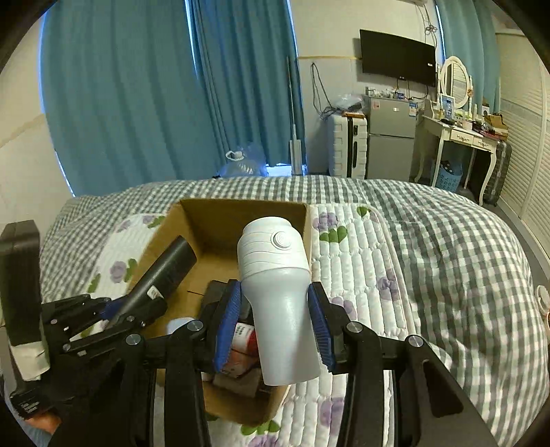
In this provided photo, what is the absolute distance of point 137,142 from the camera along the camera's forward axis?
1.04 meters

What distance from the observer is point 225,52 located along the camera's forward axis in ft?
4.75

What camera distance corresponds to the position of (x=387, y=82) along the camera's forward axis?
51.58 inches

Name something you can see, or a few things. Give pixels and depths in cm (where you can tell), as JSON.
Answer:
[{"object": "mirror", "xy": [457, 84]}, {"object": "small fridge", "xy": [392, 138], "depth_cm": 133.3}, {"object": "white flask", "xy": [278, 296], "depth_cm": 10.6}, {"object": "bed", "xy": [447, 241], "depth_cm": 19.9}, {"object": "wall television", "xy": [397, 57]}]

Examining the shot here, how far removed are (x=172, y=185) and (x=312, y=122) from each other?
5.395 ft

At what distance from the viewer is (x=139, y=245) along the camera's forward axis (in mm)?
370

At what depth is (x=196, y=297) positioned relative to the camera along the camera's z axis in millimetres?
292

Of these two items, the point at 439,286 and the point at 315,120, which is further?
the point at 315,120

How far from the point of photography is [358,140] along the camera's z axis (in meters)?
1.39

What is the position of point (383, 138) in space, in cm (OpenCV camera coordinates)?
(82.6, -70.4, 135.2)

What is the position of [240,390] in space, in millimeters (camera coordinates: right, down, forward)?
(-37, 174, 182)

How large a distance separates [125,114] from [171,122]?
18.08 inches

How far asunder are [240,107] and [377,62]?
4.493ft

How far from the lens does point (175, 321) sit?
0.24 metres

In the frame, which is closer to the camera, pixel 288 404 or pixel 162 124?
pixel 288 404

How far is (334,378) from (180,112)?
1.84m

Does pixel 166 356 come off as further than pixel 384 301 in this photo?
No

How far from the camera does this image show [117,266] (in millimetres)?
329
